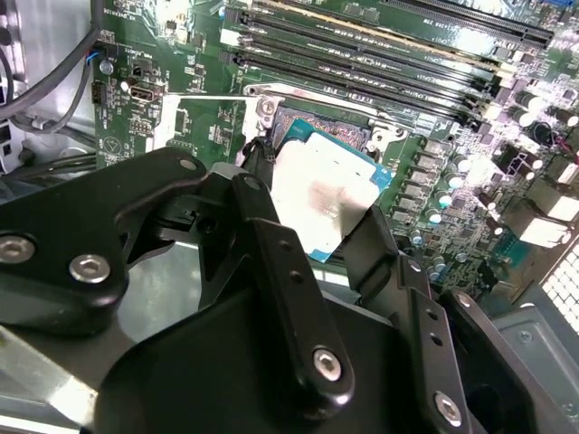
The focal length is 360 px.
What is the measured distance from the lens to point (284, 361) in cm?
6.4

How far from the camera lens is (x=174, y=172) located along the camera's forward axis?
0.100m

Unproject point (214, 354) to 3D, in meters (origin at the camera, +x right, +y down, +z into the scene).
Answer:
(-0.013, 0.025, 0.064)

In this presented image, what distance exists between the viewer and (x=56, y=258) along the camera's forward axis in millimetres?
62

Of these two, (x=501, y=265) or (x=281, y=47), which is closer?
(x=281, y=47)

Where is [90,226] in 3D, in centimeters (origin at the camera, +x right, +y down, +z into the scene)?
(-4.0, 0.2, 7.1)

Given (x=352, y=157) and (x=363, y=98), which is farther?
(x=363, y=98)

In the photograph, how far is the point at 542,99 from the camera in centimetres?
20.4

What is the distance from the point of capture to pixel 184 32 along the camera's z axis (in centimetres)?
20.1

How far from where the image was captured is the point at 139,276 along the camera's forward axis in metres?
0.235

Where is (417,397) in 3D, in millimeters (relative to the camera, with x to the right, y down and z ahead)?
(25, 36, 69)

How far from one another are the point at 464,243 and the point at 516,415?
195 millimetres

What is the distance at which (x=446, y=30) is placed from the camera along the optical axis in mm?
191

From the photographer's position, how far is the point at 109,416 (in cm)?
5.1

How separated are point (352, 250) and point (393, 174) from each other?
0.330ft

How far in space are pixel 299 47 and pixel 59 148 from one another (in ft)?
0.634

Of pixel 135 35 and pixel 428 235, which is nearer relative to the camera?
pixel 135 35

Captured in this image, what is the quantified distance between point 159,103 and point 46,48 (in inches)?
3.18

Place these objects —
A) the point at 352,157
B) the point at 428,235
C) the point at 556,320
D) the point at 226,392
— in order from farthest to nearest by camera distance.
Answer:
1. the point at 428,235
2. the point at 556,320
3. the point at 352,157
4. the point at 226,392

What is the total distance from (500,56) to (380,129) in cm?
7.4

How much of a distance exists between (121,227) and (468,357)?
0.330ft

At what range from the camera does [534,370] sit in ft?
0.648

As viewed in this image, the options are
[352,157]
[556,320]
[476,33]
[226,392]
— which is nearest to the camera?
[226,392]
